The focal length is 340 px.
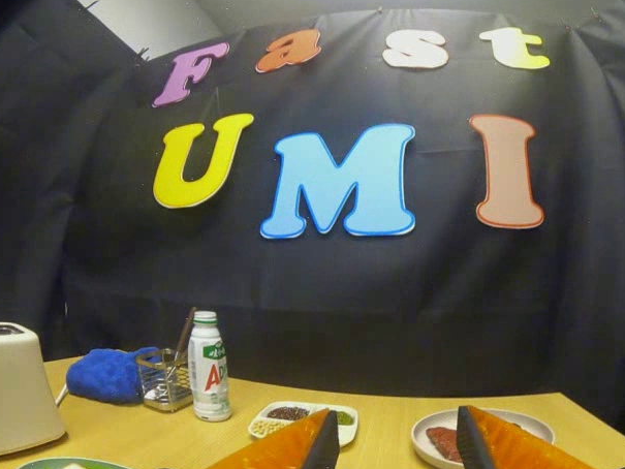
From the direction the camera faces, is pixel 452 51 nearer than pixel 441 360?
No

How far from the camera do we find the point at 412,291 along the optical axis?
0.636 m

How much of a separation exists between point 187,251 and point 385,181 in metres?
0.522

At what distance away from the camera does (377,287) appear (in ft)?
2.162

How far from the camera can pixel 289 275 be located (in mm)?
727

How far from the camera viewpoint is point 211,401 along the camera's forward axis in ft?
1.523

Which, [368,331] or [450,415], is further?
[368,331]

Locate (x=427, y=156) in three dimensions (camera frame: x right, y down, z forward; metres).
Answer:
(0.241, -0.203, 0.698)

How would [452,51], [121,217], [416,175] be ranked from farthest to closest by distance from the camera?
[121,217]
[452,51]
[416,175]

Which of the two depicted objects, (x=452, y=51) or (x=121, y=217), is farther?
(x=121, y=217)

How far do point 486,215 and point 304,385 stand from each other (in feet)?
1.860

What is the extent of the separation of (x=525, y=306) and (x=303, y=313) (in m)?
0.464

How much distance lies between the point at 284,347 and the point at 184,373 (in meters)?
0.236

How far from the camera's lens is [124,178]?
0.977 m

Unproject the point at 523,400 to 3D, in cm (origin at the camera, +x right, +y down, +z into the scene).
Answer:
(40.4, 37.4, 49.4)

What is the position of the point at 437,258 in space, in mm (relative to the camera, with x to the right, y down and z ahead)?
(245, 52, 634)

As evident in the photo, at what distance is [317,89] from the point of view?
33.93 inches

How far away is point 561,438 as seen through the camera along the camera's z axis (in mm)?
300

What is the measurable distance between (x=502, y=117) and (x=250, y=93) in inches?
27.71

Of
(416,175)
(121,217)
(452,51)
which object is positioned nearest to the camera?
(416,175)

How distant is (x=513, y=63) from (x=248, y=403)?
44.89 inches

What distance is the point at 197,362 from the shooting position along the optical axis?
47.2 centimetres

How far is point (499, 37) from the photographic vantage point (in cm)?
74.1
